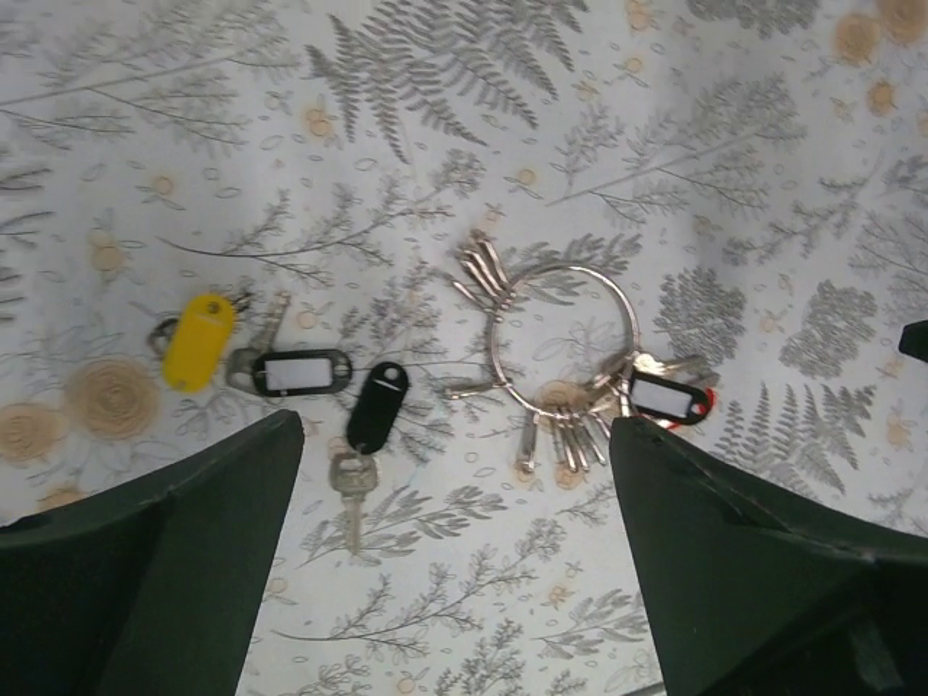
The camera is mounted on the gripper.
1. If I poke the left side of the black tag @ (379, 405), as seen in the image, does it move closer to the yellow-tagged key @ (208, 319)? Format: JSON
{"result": "no"}
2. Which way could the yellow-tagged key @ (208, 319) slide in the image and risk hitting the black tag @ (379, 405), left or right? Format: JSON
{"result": "right"}
